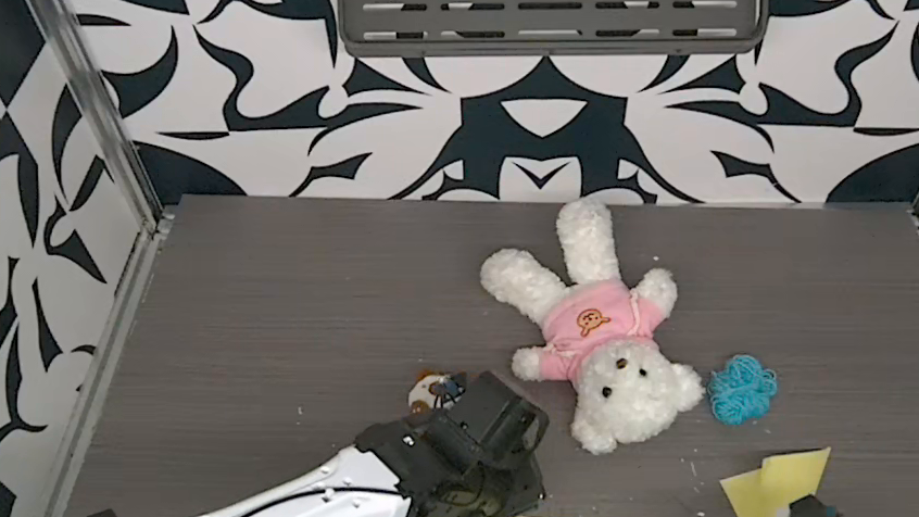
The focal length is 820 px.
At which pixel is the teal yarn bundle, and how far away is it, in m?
(742, 393), 1.000 m
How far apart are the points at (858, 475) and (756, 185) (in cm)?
47.3
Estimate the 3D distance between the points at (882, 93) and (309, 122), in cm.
78.7
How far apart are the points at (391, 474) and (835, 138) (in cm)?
88.6
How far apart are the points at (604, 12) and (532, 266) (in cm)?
32.0
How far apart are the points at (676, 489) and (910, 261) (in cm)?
54.1
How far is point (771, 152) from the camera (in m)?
1.200
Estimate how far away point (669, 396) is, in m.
0.942
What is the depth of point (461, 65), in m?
1.088
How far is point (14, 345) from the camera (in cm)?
94.7
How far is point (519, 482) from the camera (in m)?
0.754
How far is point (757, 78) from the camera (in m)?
1.107
